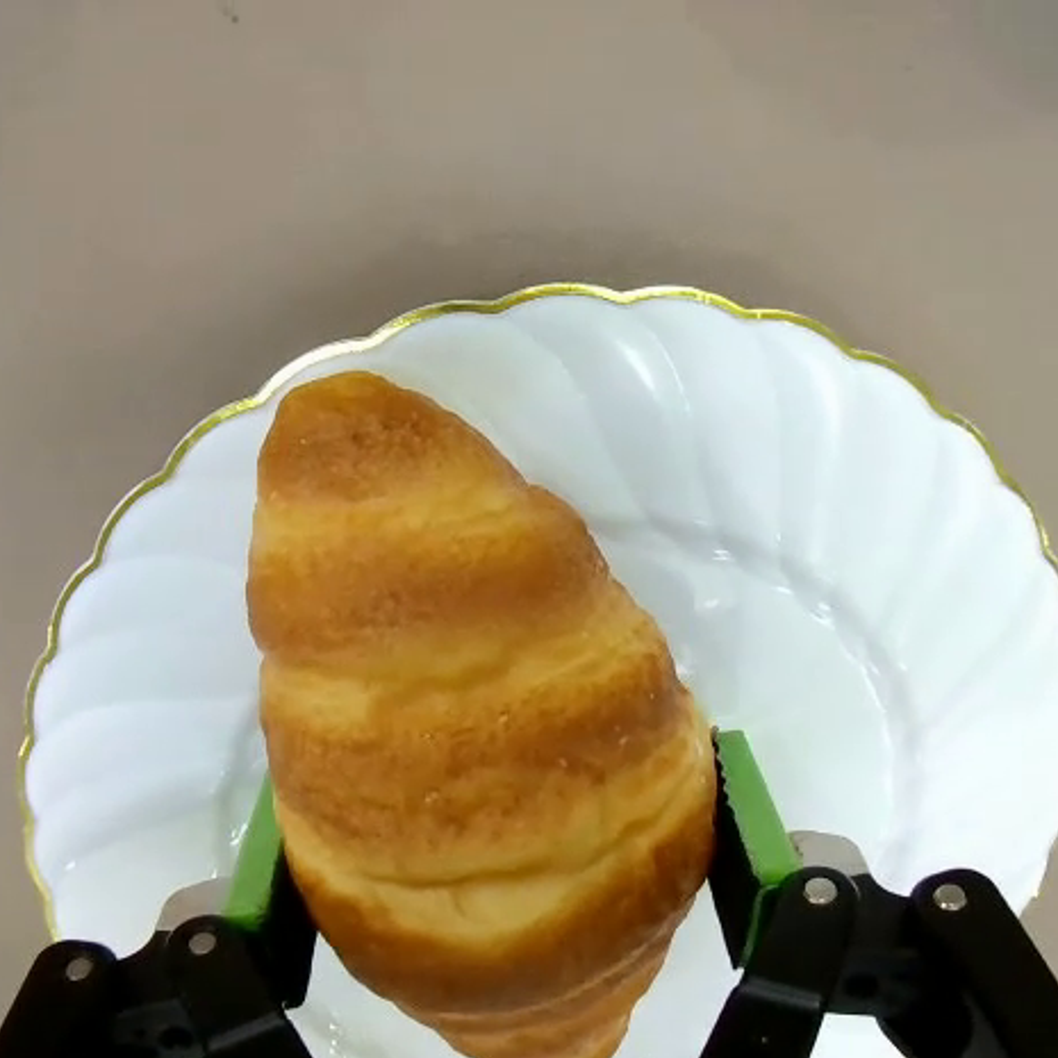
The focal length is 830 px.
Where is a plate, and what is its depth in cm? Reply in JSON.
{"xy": [897, 592], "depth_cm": 13.7}
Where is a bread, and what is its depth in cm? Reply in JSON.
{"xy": [474, 731], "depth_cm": 10.4}
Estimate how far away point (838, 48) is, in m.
0.120
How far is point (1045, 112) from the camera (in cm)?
12.0
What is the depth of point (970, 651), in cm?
14.0
